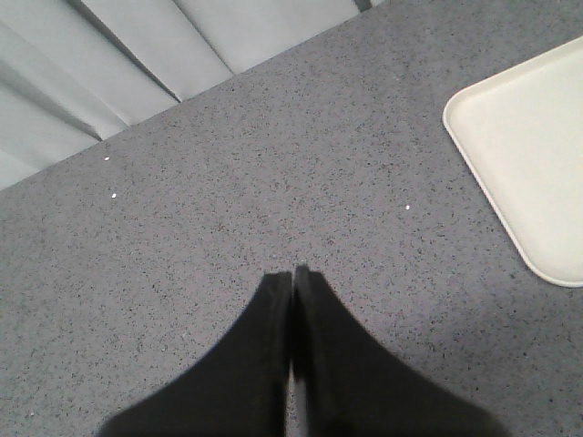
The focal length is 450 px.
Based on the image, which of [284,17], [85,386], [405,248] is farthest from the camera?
[284,17]

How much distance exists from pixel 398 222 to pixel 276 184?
149 mm

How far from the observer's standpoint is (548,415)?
30.9 centimetres

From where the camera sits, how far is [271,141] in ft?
1.778

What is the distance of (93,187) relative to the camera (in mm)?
632

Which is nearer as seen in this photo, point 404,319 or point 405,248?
point 404,319

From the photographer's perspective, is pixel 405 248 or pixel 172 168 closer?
pixel 405 248

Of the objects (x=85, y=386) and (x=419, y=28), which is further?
(x=419, y=28)

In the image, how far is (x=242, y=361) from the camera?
75mm

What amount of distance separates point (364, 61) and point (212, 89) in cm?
22.0

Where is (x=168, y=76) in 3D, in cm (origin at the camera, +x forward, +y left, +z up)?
(60.9, 16.7, 16.5)

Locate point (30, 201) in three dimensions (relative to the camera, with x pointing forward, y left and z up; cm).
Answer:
(67.3, 39.1, -0.5)

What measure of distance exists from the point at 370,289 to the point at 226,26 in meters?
0.386

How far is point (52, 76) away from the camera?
581mm

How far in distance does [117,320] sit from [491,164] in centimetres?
42.1

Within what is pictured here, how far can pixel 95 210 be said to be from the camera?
0.605 m

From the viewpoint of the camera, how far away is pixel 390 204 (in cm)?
43.8

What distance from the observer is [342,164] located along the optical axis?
483mm

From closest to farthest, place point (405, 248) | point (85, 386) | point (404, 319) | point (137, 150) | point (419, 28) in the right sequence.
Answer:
point (404, 319), point (405, 248), point (85, 386), point (419, 28), point (137, 150)

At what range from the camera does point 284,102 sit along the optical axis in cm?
56.6

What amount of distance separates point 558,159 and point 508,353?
0.572ft

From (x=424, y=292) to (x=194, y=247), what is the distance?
25.8 cm

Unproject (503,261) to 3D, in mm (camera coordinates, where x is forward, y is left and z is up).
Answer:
(371, -174, -52)
